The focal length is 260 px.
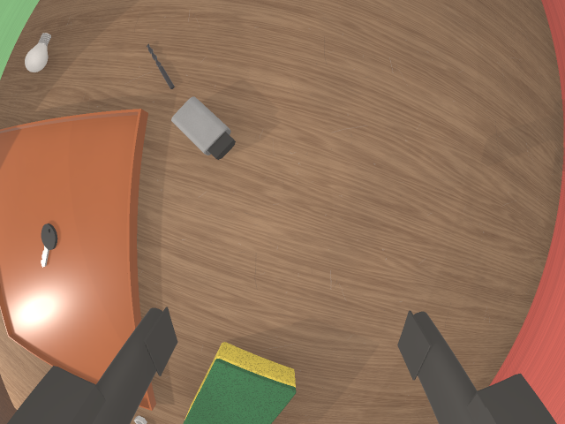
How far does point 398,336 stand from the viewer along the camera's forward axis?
7.29 inches

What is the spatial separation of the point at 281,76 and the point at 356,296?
6.87 inches

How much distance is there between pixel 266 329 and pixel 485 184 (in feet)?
0.742

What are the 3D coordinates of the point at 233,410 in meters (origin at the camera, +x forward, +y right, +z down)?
(0.158, -0.039, 0.158)

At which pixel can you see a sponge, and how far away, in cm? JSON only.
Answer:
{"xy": [242, 389], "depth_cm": 15.6}

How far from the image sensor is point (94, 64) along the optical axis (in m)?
0.167

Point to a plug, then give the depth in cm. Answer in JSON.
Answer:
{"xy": [204, 128], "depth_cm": 15.7}

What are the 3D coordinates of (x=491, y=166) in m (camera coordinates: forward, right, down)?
(0.175, 0.190, -0.041)

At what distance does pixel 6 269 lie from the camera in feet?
0.584

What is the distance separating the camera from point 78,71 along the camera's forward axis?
167mm

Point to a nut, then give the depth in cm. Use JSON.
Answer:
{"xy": [140, 420], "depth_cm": 18.7}

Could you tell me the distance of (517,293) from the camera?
0.606ft

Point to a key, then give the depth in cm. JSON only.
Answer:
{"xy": [48, 241], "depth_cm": 17.2}

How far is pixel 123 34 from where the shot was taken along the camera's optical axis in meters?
0.165

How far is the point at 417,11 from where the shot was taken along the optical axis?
16.5cm

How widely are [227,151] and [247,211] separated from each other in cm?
4.4

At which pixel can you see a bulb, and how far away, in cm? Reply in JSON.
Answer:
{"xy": [41, 57], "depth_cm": 14.7}

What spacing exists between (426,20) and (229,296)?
301mm

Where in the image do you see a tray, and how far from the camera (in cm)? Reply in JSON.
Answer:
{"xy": [91, 231], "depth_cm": 17.5}

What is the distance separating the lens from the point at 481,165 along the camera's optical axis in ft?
0.575
